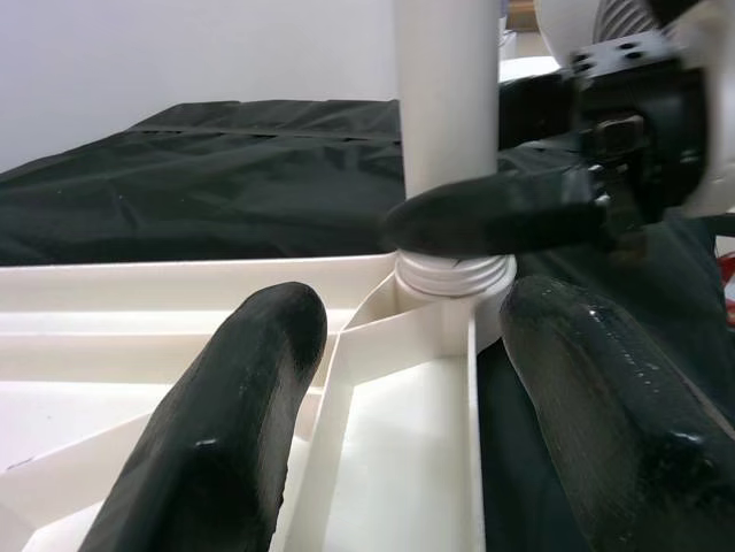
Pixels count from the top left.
the camera and the rib at (x=454, y=346) less than 0.26 m apart?
yes

the camera and the spot at pixel (x=642, y=69) less than 0.2 m apart?
yes

the camera and the spot at pixel (x=273, y=374) less than 0.1 m apart?
yes

the camera and the spot at pixel (x=401, y=268) less than 0.089 m apart?
no

